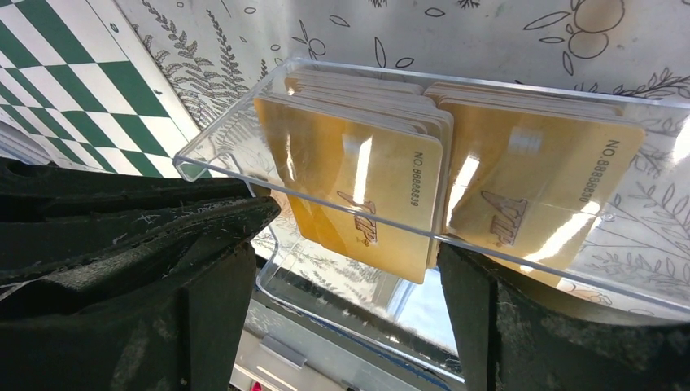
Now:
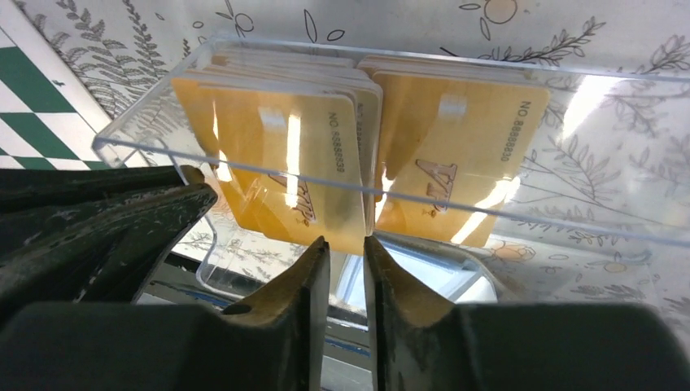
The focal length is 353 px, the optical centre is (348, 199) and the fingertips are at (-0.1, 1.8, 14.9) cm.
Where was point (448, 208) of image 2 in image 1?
[515, 243]
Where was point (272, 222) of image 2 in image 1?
[331, 236]
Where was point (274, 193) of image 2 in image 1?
[339, 210]
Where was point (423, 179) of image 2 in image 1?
[488, 211]
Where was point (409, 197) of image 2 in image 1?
[472, 227]
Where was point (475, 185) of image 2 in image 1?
[546, 223]
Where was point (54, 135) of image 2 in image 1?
[152, 135]
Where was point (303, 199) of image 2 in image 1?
[368, 221]
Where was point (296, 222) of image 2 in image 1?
[356, 240]
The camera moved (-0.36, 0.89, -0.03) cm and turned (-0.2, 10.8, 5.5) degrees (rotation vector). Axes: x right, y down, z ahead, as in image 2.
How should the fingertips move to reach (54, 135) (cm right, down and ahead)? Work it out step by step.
Same point in image 1: (152, 135)
Lens distortion: small
Corrected for the turn = (152, 135) rotated by (0.2, -10.8, -5.5) degrees = (47, 150)
Parallax in y = 150 − 135 = 15 px
Pixels from centre = 150 − 199 = -49 px
Depth = (focal length × move down − pixels from centre × move ahead) / parallax = (353 × 0.89 − (-49) × (-0.03)) / 15 = (314.17 − 1.47) / 15 = 312.7 / 15 = 20.8 cm
Right of the camera ≈ -17.5 cm
Down from the camera ≈ -3.8 cm
From the fingertips = (right, down, depth) − fingertips = (-17.5, -3.8, 20.8) − (-0.1, 1.8, 14.9) = (-17.4, -5.6, 5.9) cm
Between the fingers? no
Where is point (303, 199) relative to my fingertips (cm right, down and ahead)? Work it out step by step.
Same point in image 1: (368, 221)
Lens distortion: small
Corrected for the turn = (368, 221) rotated by (0.2, -10.8, -5.5) degrees = (303, 221)
Parallax in y = 221 − 199 = 22 px
Pixels from centre = 221 − 199 = 22 px
Depth = (focal length × move down − pixels from centre × move ahead) / parallax = (353 × 0.89 − 22 × (-0.03)) / 22 = (314.17 − (-0.66)) / 22 = 314.83 / 22 = 14.3 cm
Right of the camera = (x − centre x) × depth / focal length = (303 − 348) × 14.3 / 353 = -1.8 cm
Down from the camera = (y − centre y) × depth / focal length = (199 − 199) × 14.3 / 353 = 0.0 cm
From the fingertips = (right, down, depth) − fingertips = (-1.8, 0.0, 14.3) − (-0.1, 1.8, 14.9) = (-1.7, -1.8, -0.6) cm
Between the fingers? maybe
